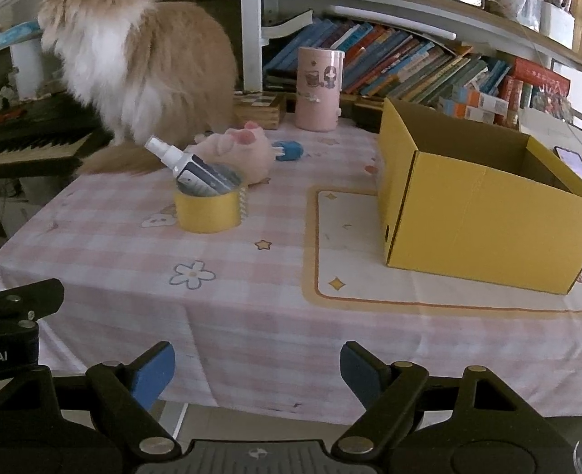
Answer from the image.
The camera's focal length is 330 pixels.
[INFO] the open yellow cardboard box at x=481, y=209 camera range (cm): 26.0
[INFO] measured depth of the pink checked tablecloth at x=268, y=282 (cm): 28.8
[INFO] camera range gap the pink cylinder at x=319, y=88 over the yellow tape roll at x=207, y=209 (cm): 25.2
